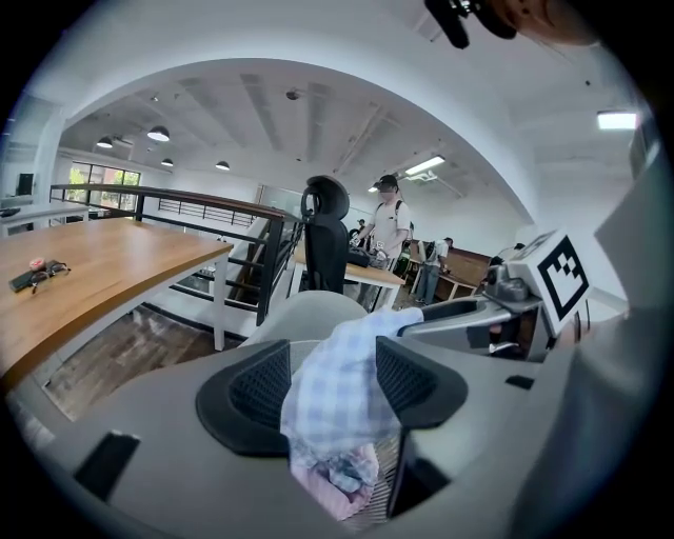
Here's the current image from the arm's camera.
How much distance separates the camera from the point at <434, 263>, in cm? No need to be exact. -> 316 centimetres
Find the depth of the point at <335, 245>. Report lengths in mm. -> 480 millimetres
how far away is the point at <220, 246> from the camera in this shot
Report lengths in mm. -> 681 millimetres
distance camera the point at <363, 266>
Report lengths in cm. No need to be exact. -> 120 centimetres
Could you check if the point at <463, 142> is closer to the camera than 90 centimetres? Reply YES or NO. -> NO
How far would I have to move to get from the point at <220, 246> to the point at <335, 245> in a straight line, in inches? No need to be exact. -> 24 inches
